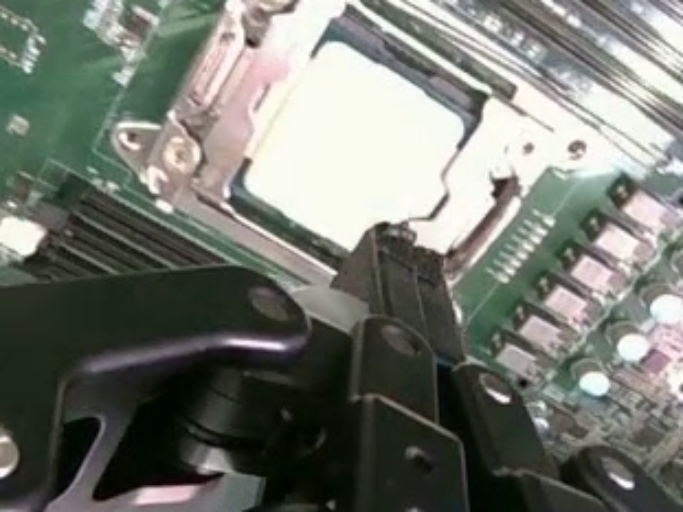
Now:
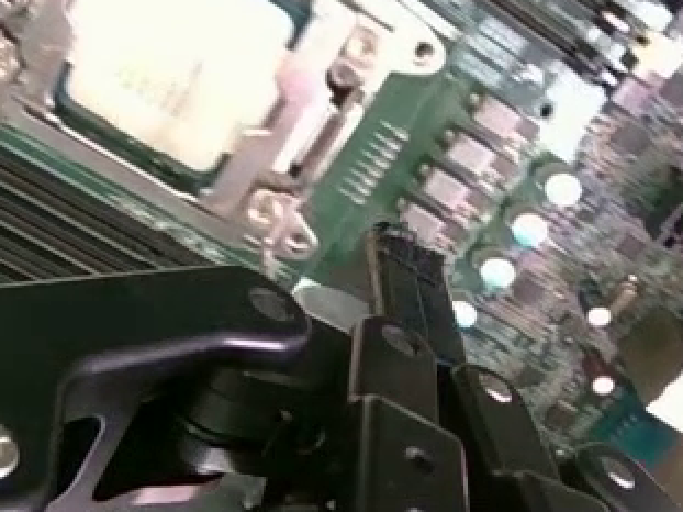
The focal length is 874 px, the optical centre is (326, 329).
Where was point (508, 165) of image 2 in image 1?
[646, 249]
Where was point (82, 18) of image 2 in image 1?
[265, 119]
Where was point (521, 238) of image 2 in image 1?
[657, 316]
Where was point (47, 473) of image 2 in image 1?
on the gripper
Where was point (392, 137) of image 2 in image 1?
[540, 223]
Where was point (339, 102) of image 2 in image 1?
[497, 194]
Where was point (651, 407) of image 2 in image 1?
out of view
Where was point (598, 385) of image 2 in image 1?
out of view
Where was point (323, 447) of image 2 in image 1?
on the gripper
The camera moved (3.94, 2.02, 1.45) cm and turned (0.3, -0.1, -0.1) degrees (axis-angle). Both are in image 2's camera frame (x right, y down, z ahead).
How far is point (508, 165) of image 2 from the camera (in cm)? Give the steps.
In image 1: (646, 249)
Lens distortion: small
With the camera's turn undone = (646, 249) rotated by (-0.3, 0.1, 0.1) degrees = (648, 254)
Shift in x = 648 - 508 = 140 px
Pixels from centre = 648 - 326 = 322 px
Depth = (focal length * move right - pixels from centre * move ahead) / shift = (874 * 3.94 - 322 * 1.45) / 140 = (3443.56 - 466.9) / 140 = 2976.66 / 140 = 21.3 cm
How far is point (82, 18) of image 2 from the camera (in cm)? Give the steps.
In image 1: (265, 119)
Lens distortion: small
With the camera's turn undone = (265, 119) rotated by (-0.3, 0.1, 0.1) degrees = (267, 124)
Shift in x = 267 - 82 = 185 px
Pixels from centre = 267 - 326 = -59 px
Depth = (focal length * move right - pixels from centre * move ahead) / shift = (874 * 3.94 - (-59) * 1.45) / 185 = (3443.56 - (-85.55)) / 185 = 3529.11 / 185 = 19.1 cm
